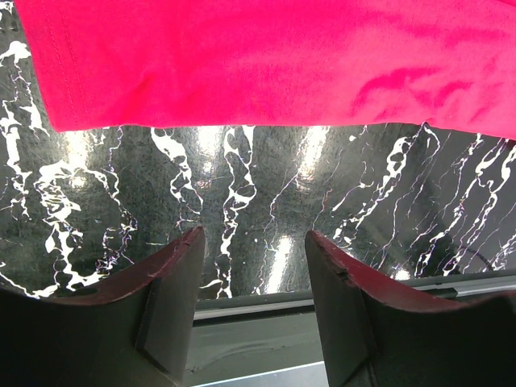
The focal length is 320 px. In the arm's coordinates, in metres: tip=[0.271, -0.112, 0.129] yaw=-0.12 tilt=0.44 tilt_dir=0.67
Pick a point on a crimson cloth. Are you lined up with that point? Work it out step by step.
Crimson cloth: at (162, 64)
Spot straight below the gripper: (209, 143)
Error right in the picture ≈ -0.028 m
Error up in the picture ≈ 0.061 m
Picture right, in the arm's axes = (cos(yaw), sin(yaw)) = (cos(-0.12), sin(-0.12)) = (0.993, -0.120)
Picture up, in the arm's axes = (-sin(yaw), cos(yaw)) = (0.120, 0.993)
Move = error right × picture right + error up × picture up = -0.028 × (0.993, -0.120) + 0.061 × (0.120, 0.993) = (-0.020, 0.064) m
Goal = tip + move = (0.271, -0.112) + (-0.020, 0.064) = (0.251, -0.048) m
Length of the move = √((-0.020)² + 0.064²) = 0.067 m
Lined up (within 0.02 m)? 0.067 ≥ 0.02, so no
